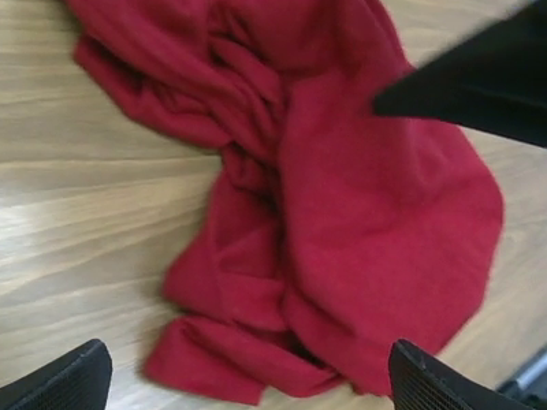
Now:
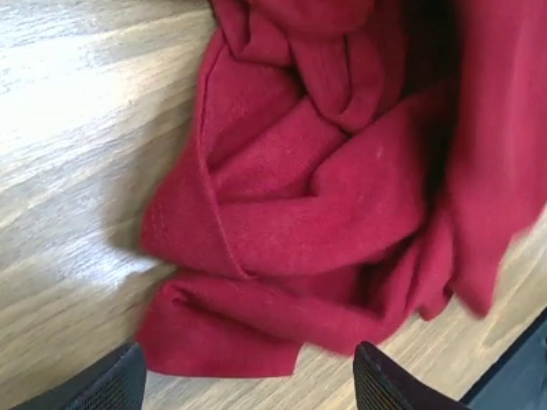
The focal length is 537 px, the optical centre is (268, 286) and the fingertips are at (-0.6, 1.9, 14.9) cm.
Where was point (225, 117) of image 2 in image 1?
[226, 219]
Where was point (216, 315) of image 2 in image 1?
[208, 349]
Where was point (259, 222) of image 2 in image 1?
[242, 287]
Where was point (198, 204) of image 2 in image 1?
[206, 266]
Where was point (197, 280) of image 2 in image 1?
[198, 319]
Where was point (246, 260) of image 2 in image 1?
[233, 310]
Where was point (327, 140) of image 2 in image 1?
[291, 245]
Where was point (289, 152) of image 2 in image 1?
[263, 248]
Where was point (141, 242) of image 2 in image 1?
[163, 290]
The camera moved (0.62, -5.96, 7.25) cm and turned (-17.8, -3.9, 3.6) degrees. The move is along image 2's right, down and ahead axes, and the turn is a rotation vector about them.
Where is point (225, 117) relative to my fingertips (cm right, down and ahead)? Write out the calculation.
In image 1: (226, 219)
Lens distortion: small
Without the rotation = (226, 219) rotated by (17.8, 3.9, -3.6) degrees = (251, 39)
Parallax in y = 39 − 117 = -78 px
Pixels from centre = 39 − 286 = -247 px
Depth = (focal length × move down − pixels from centre × move ahead) ÷ parallax = (537 × (-5.96) − (-247) × 7.25) ÷ (-78) = (-3200.52 − (-1790.75)) ÷ (-78) = -1409.77 ÷ (-78) = 18.1 cm
Right of the camera = (x − centre x) × depth ÷ focal length = (225 − 268) × 18.1 ÷ 537 = -1.4 cm
Down from the camera = (y − centre y) × depth ÷ focal length = (117 − 286) × 18.1 ÷ 537 = -5.7 cm
Offset = (right, down, depth) − fingertips = (-1.4, -5.7, 18.1) − (-0.6, 1.9, 14.9) = (-0.8, -7.6, 3.2) cm
Between the fingers? no
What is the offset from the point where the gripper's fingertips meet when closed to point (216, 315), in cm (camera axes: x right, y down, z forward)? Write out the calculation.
In image 1: (208, 349)
Lens distortion: small
Without the rotation = (208, 349) rotated by (17.8, 3.9, -3.6) degrees = (243, 183)
Parallax in y = 183 − 315 = -132 px
Pixels from centre = 183 − 286 = -103 px
Depth = (focal length × move down − pixels from centre × move ahead) ÷ parallax = (537 × (-5.96) − (-103) × 7.25) ÷ (-132) = (-3200.52 − (-746.75)) ÷ (-132) = -2453.77 ÷ (-132) = 18.6 cm
Right of the camera = (x − centre x) × depth ÷ focal length = (216 − 268) × 18.6 ÷ 537 = -1.8 cm
Down from the camera = (y − centre y) × depth ÷ focal length = (315 − 286) × 18.6 ÷ 537 = 1.0 cm
Offset = (right, down, depth) − fingertips = (-1.8, 1.0, 18.6) − (-0.6, 1.9, 14.9) = (-1.2, -0.9, 3.7) cm
Between the fingers? no
